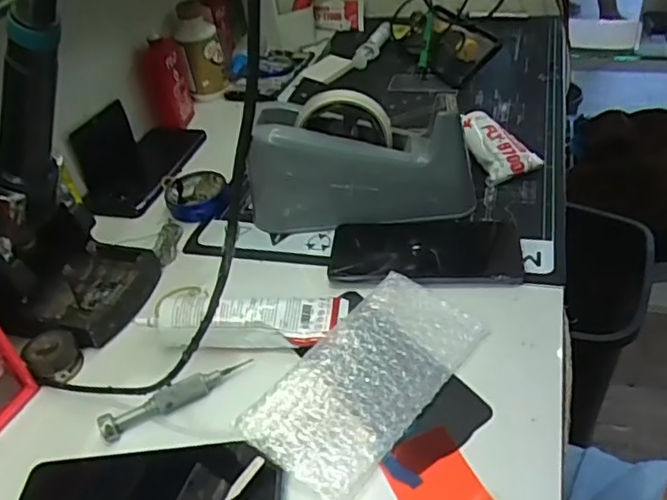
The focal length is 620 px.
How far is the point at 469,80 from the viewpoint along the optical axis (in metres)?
0.767

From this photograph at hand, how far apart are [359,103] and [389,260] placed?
0.450 ft

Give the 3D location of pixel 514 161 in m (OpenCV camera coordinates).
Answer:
(0.177, -0.087, 0.597)

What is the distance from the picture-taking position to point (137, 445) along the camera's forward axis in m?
0.412

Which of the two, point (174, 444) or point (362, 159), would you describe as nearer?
point (174, 444)

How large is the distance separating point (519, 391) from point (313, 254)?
0.732ft

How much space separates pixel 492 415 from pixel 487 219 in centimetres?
21.1

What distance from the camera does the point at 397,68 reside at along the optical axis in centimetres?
83.7

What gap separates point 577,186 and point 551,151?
2.166ft

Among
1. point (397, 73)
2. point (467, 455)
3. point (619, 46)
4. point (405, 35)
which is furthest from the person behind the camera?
point (619, 46)

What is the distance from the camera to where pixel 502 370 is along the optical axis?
0.429m

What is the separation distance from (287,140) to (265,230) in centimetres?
9.5

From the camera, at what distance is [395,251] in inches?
21.01

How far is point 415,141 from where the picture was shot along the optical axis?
55.5cm

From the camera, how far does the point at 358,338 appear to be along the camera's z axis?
437 millimetres

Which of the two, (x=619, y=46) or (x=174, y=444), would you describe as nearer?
(x=174, y=444)

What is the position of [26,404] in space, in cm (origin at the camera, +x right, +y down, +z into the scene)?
(-22.1, 11.1, 45.9)

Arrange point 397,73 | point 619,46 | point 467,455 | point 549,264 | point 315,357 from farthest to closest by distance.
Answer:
point 619,46 > point 397,73 > point 549,264 > point 315,357 > point 467,455

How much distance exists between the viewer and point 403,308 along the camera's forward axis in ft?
1.512

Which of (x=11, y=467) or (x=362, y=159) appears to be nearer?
(x=11, y=467)

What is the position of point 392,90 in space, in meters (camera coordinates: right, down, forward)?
(0.076, -0.203, 0.787)

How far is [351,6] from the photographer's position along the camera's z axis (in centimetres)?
92.8

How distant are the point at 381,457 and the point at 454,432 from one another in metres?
0.051
